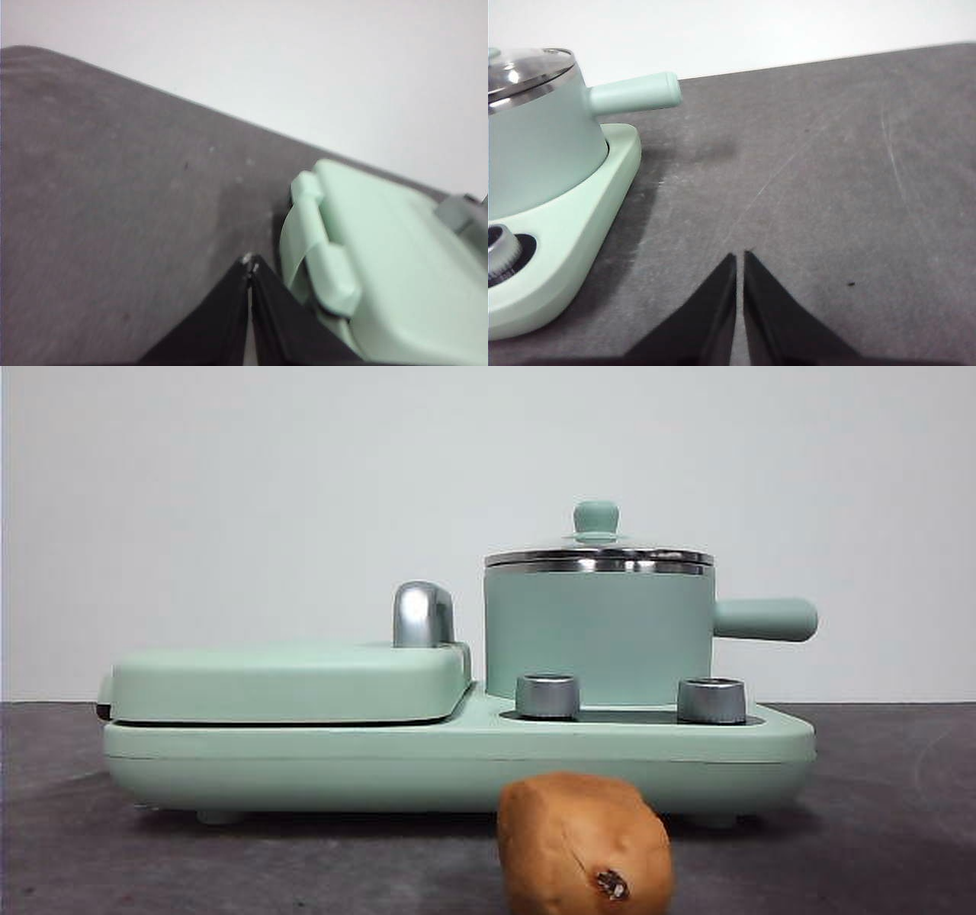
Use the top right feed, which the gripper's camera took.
What is the true 3D distance from the small steamer at <542, 144> to the point at <962, 154> (mm)? No need to be exact. Answer: 398 mm.
Is the point at <655, 26> more remote from the camera than the small steamer at <542, 144>? Return a boolean. Answer: True
Distance from the point at <605, 145> to the point at <875, 292> (mm)? No need to be exact. Answer: 272 mm.
How far is it from the point at <573, 116> over to the point at <919, 342> (mm)? No need to be exact. Answer: 300 mm.
Distance, the point at <821, 183> to the point at <655, 26> (mm)? No need to be exact. Answer: 488 mm.
From the camera, how far is the point at <821, 183> (mm)? No need to be exact. Answer: 351 mm.
Which sits closer to the camera, the point at <875, 292> or the point at <962, 154>, in this frame? Answer: The point at <875, 292>.
